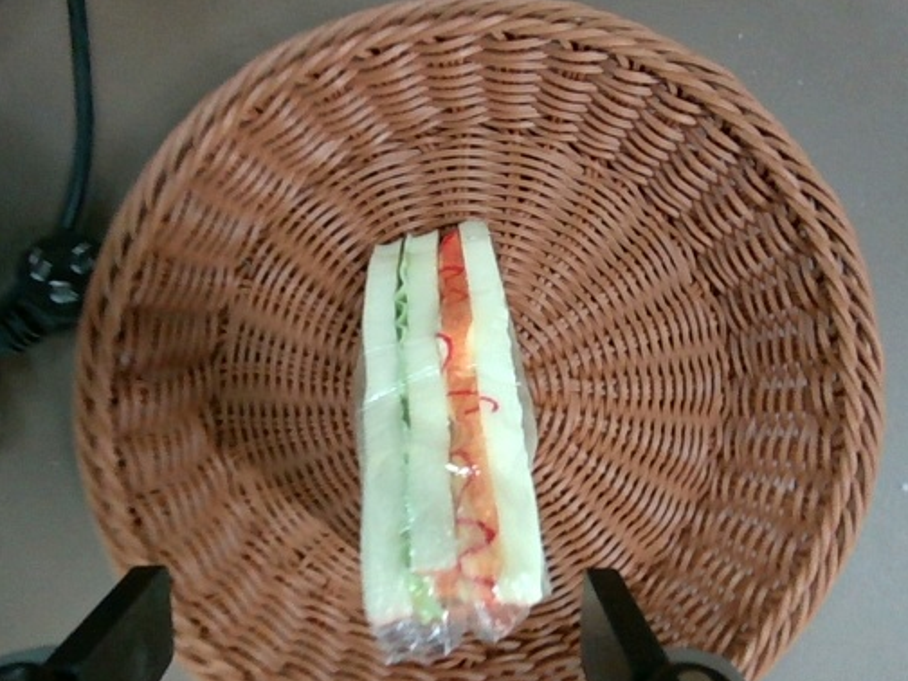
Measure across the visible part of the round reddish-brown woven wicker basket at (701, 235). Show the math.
True span ≈ 29.4 cm
Edge pixels: (105, 537), (848, 221)
Apparent span = √((848 − 105)² + (537 − 221)²) = 807 px
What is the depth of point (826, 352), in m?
0.256
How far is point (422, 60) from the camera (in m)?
0.257
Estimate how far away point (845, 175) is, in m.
0.306
